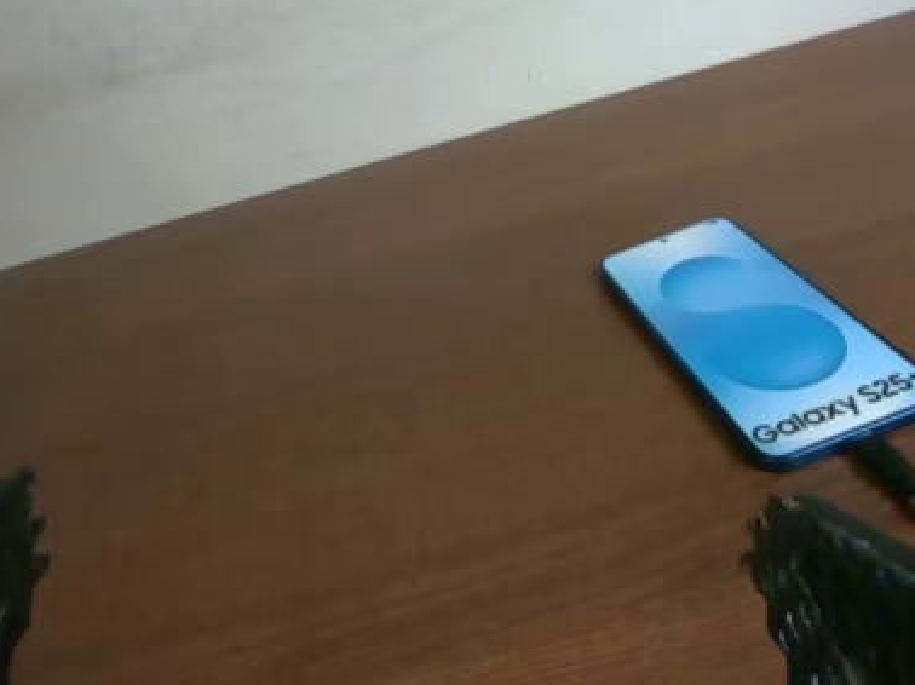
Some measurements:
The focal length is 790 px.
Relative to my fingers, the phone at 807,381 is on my right.
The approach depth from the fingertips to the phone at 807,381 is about 18.6 centimetres.
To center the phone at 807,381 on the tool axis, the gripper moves 15.7 centimetres right and 11.1 centimetres down.
